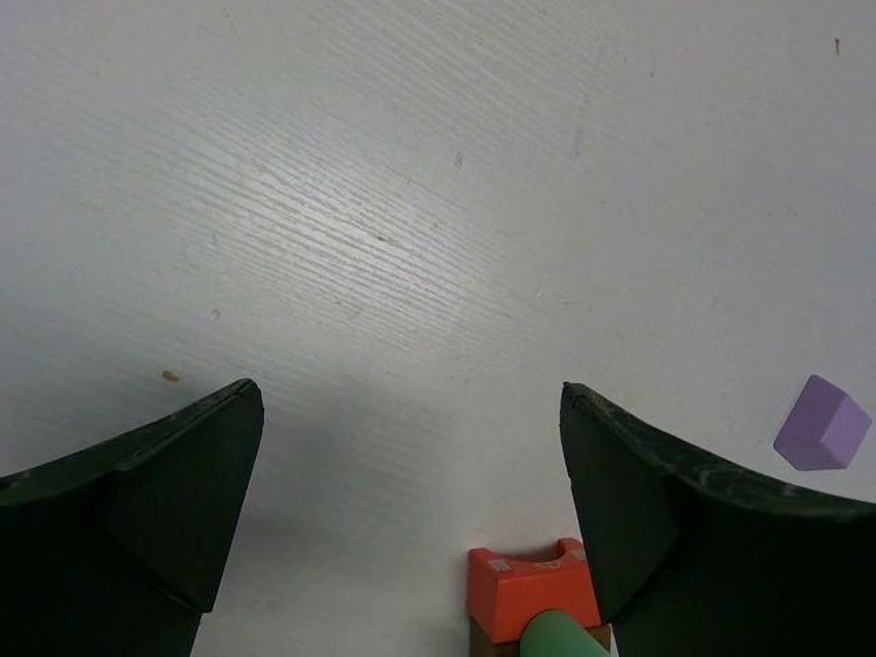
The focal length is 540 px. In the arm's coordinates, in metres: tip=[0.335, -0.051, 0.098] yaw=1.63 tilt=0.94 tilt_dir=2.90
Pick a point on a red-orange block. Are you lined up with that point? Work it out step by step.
Red-orange block: at (509, 589)
Going straight down, the gripper lands at: (342, 371)
Error right in the picture ~ 0.067 m
Error up in the picture ~ -0.093 m
Picture right, in the arm's axes = (cos(yaw), sin(yaw)) = (cos(1.63), sin(1.63)) = (-0.059, 0.998)
Picture up, in the arm's axes = (-sin(yaw), cos(yaw)) = (-0.998, -0.059)
Move = error right * picture right + error up * picture up = 0.067 * (-0.059, 0.998) + (-0.093) * (-0.998, -0.059) = (0.089, 0.072) m
New position = tip + move = (0.335, -0.051) + (0.089, 0.072) = (0.424, 0.021) m
Length of the move = sqrt(0.089**2 + 0.072**2) = 0.114 m
Lined up (within 0.02 m)? 0.114 >= 0.02, so no
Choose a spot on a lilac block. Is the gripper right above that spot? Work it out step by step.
Lilac block: at (826, 427)
Going straight down, the gripper lands at: (342, 371)
Error right in the picture ~ 0.268 m
Error up in the picture ~ -0.037 m
Picture right, in the arm's axes = (cos(yaw), sin(yaw)) = (cos(1.63), sin(1.63)) = (-0.059, 0.998)
Picture up, in the arm's axes = (-sin(yaw), cos(yaw)) = (-0.998, -0.059)
Move = error right * picture right + error up * picture up = 0.268 * (-0.059, 0.998) + (-0.037) * (-0.998, -0.059) = (0.021, 0.270) m
New position = tip + move = (0.335, -0.051) + (0.021, 0.270) = (0.356, 0.219) m
Length of the move = sqrt(0.021**2 + 0.270**2) = 0.271 m
Lined up (within 0.02 m)? 0.271 >= 0.02, so no
